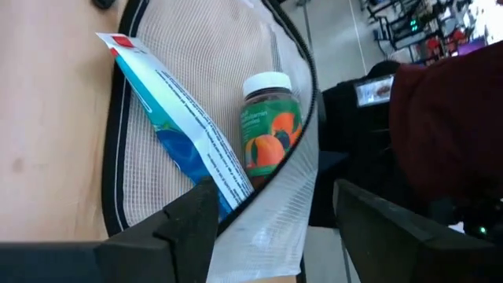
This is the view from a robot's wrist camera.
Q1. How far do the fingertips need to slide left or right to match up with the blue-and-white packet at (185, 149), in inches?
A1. 2.5in to the left.

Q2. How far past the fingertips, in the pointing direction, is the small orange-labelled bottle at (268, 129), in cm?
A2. About 13.5cm.

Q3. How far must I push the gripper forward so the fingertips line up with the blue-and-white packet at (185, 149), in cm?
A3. About 9.1cm.

